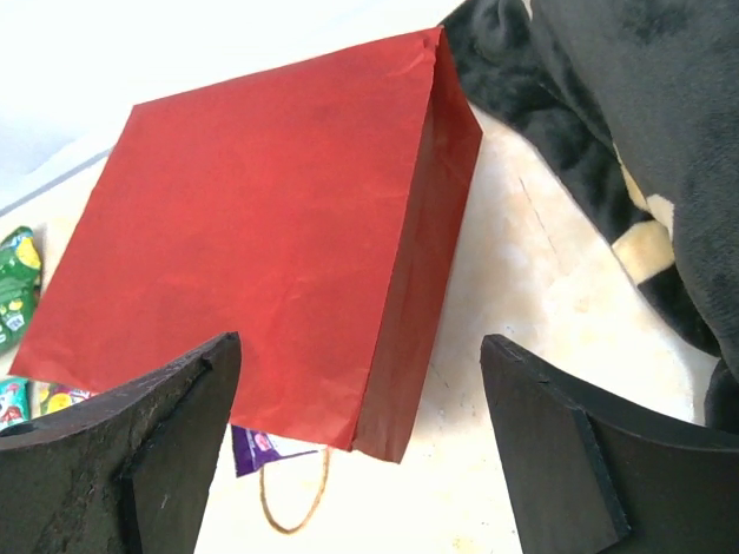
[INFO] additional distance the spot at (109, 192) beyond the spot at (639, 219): 0.098 metres.
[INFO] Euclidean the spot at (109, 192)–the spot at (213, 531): 0.328 metres.
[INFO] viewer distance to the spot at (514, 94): 0.363 metres.
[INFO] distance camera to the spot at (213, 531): 0.439 metres.
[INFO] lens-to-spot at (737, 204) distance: 0.173 metres.
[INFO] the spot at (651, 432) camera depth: 0.068 metres.
